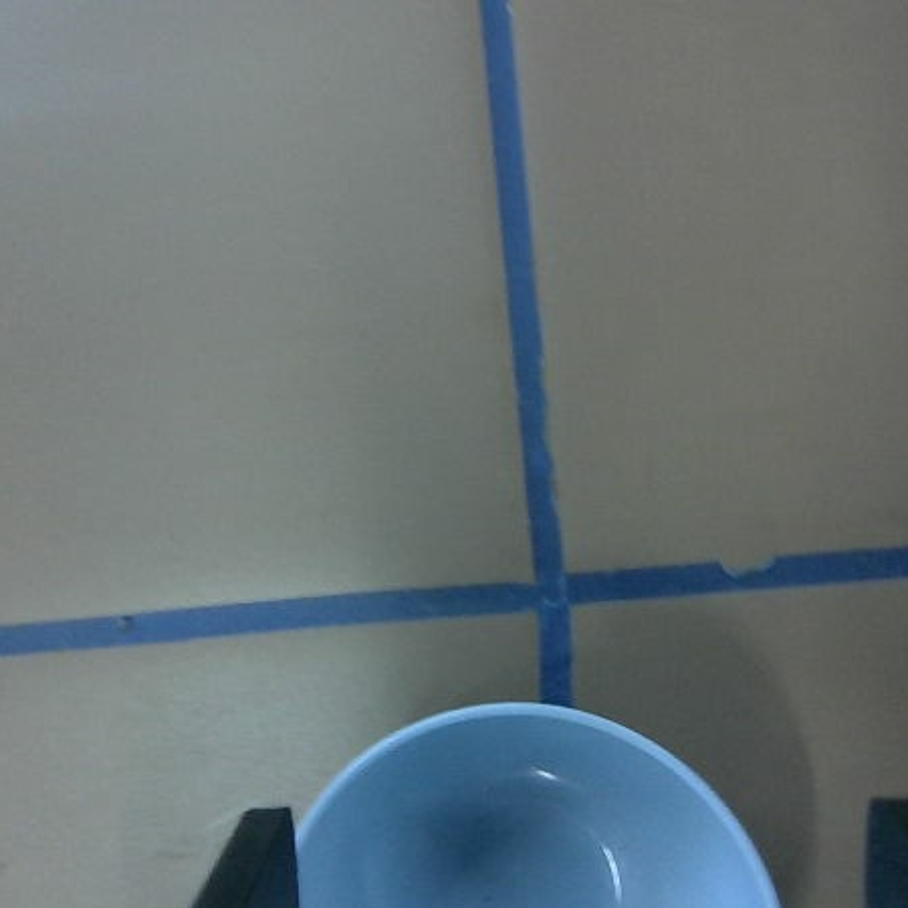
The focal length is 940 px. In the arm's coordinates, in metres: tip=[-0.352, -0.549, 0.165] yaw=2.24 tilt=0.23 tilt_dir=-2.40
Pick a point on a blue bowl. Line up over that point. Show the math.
Blue bowl: pixel (507, 836)
Going straight down, the gripper lands at: (552, 709)
Offset right in the picture: about -0.016 m
Offset up in the picture: about -0.037 m
Picture right, in the arm's axes = (cos(yaw), sin(yaw)) = (cos(2.24), sin(2.24)) = (-0.620, 0.784)
Picture up, in the arm's axes = (-sin(yaw), cos(yaw)) = (-0.784, -0.620)
Move = offset right * picture right + offset up * picture up = -0.016 * (-0.620, 0.784) + (-0.037) * (-0.784, -0.620) = (0.039, 0.010) m
Target = tip + move = (-0.352, -0.549) + (0.039, 0.010) = (-0.313, -0.539) m
Length of the move = sqrt(0.039^2 + 0.010^2) = 0.040 m
Lined up already (within 0.02 m)? 0.040 >= 0.02, so no
